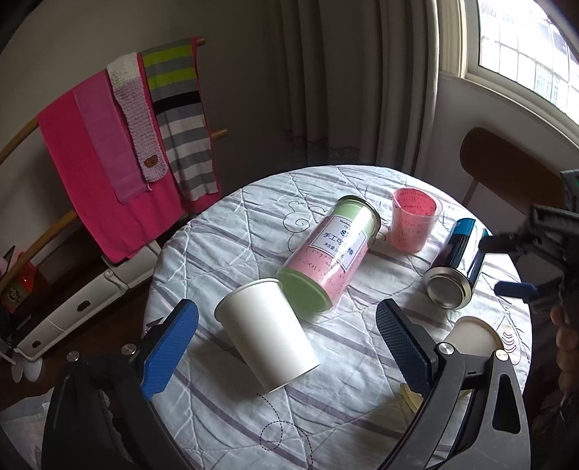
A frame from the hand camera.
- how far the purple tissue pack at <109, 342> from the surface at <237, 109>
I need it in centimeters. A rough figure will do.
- I don't see any purple tissue pack in this image.
- Could you estimate how far the green-and-pink canister is from the camera? I need it in centimeters. A rough figure will do.
- ~21 centimetres
- So how far is the white paper cup at <267, 333> from the surface at <298, 85>? I need it in centimeters. A rough figure will do.
- ~112 centimetres
- Does this frame include the quilted round table? (Y/N)
- Y
- In this photo, does the pink cup lie less than 10 centimetres from the point the shot was taken from? (Y/N)
- N
